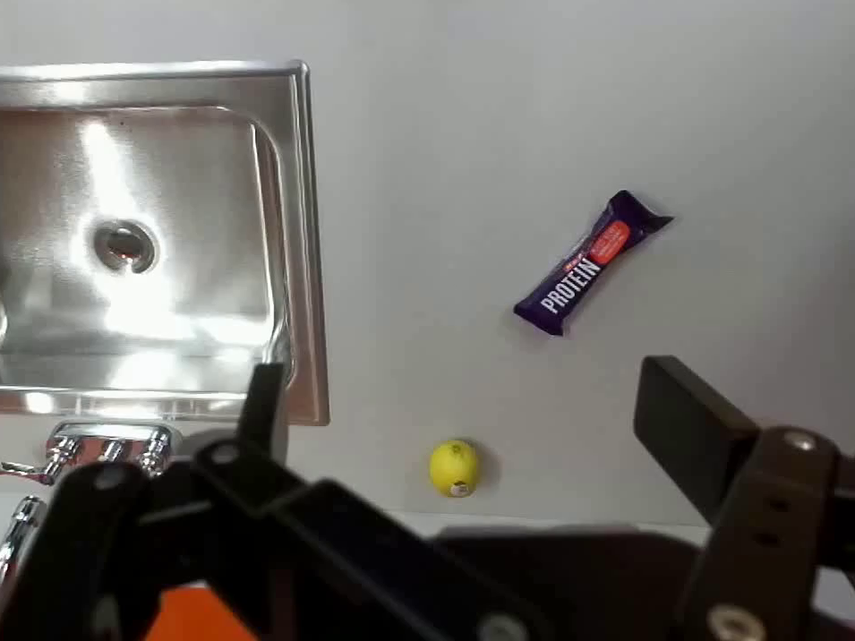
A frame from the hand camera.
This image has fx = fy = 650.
What's the range from the camera to the steel sink seen at 306,264? Measure in cm.
59.7 centimeters
Give your best guess for how wide the yellow lemon-like ball seen at 456,467 is. Measure in cm.
5.5 centimeters
i need the depth for the yellow lemon-like ball seen at 456,467
Measure in cm.
67.0 centimeters
